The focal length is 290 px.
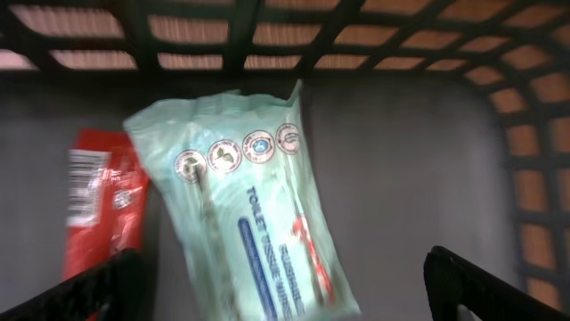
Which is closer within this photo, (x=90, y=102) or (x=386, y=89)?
(x=90, y=102)

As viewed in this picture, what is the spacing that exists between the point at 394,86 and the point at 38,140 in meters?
0.199

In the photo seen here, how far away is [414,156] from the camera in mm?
197

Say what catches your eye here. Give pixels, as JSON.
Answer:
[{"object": "tissue pack", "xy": [258, 205]}]

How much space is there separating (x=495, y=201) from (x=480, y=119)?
60 millimetres

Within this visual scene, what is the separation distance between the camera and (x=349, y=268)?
0.575ft

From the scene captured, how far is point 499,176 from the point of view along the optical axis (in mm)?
209

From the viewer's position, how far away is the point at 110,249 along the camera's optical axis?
0.136 metres

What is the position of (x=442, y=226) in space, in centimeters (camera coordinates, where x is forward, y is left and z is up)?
(20.1, -10.9, -4.6)

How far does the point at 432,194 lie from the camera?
0.201 meters

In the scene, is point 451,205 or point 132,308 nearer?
point 132,308

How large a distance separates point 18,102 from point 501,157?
29.1 cm

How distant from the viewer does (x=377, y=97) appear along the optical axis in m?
0.187

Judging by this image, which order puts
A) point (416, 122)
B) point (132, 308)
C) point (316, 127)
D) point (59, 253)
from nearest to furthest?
point (132, 308) < point (59, 253) < point (316, 127) < point (416, 122)

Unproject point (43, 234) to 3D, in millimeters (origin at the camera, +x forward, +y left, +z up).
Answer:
(131, 112, -34)

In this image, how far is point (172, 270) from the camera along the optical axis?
5.83 inches

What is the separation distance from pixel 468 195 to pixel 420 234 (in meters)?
0.049

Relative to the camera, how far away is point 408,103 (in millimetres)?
195
